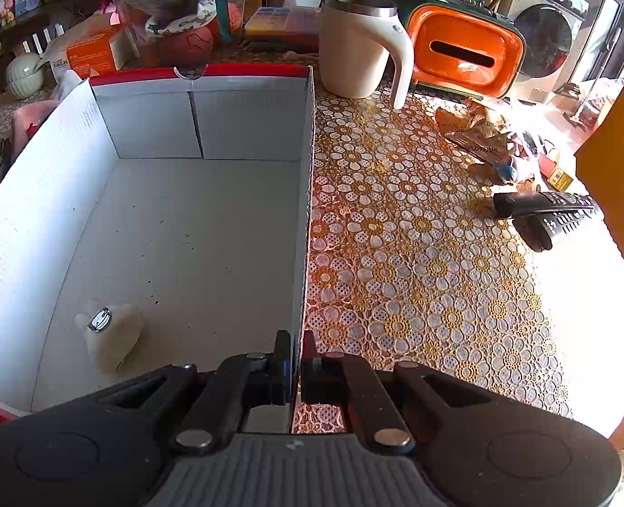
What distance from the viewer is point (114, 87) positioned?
230 mm

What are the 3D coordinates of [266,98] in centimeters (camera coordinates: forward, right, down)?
(24.8, -3.5, -12.4)

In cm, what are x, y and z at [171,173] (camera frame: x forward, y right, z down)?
(29.7, -13.4, -7.8)

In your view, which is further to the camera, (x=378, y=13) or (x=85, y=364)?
(x=378, y=13)

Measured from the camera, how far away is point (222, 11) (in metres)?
0.33

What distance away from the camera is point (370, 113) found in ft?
1.26

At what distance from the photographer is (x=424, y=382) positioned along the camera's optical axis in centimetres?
7.5

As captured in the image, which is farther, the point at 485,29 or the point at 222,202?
the point at 485,29

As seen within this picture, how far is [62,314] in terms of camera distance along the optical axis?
8.40 inches

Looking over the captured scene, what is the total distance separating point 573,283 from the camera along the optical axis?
0.903 feet

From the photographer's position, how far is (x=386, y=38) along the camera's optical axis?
304 millimetres

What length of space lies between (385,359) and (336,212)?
134mm

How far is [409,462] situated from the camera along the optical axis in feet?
0.16

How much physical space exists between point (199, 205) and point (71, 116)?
0.466ft

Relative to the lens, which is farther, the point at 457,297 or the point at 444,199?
the point at 444,199

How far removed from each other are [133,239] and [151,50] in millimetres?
342

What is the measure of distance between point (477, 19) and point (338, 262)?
0.37 m

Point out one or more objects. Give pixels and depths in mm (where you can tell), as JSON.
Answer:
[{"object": "red box", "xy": [306, 147]}, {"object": "small cream plush", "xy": [110, 335], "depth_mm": 186}, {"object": "lace-patterned table", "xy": [408, 246]}]
